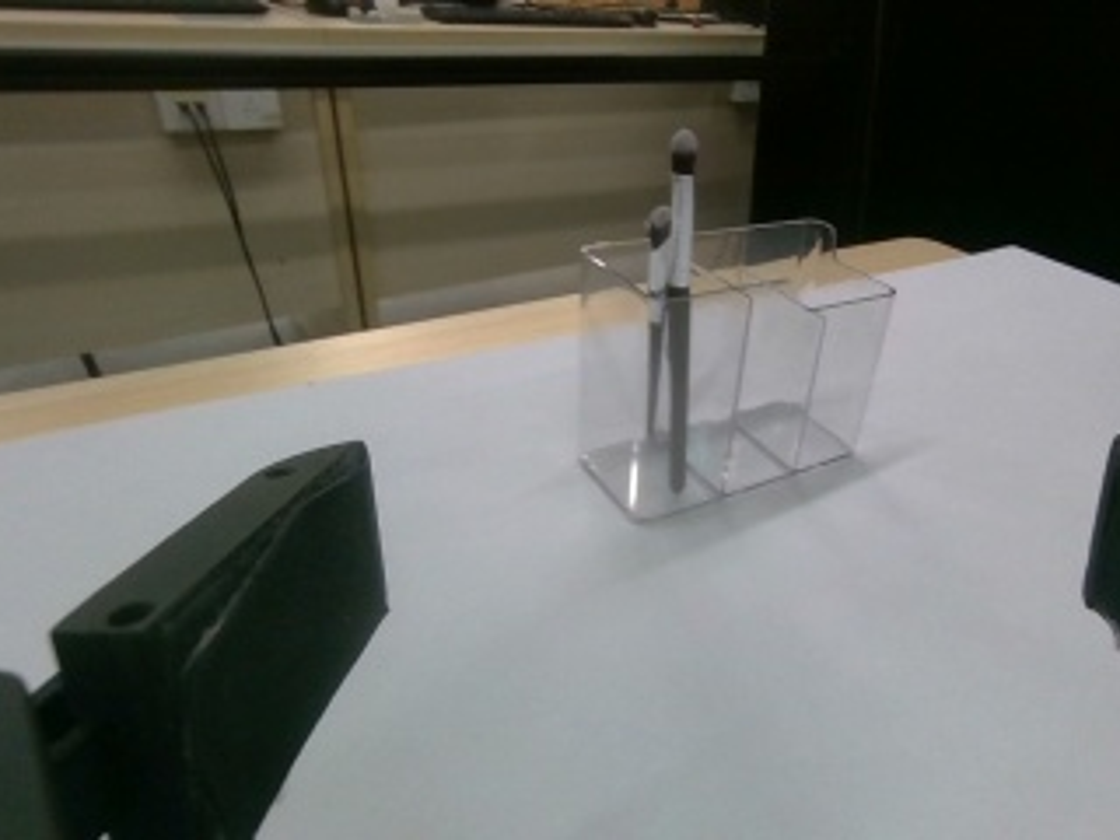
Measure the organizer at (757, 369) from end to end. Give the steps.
Physical size ~ 13.5 cm
Opposite edges: (578, 386), (881, 351)
Apparent size = sqrt((881 - 578)**2 + (386 - 351)**2) = 305 px
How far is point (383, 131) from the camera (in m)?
1.39
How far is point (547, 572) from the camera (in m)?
0.29
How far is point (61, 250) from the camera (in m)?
1.16
